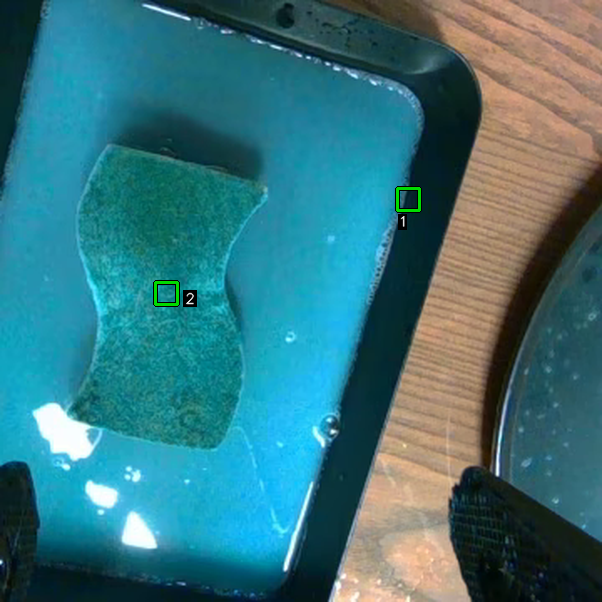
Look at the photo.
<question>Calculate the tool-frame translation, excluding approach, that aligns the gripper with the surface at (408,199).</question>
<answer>76 mm to the right / 5 mm up</answer>
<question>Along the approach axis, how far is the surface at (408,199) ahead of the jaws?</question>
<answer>173 mm</answer>
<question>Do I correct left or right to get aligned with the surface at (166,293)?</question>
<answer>Left</answer>
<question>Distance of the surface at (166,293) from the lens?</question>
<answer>220 mm</answer>
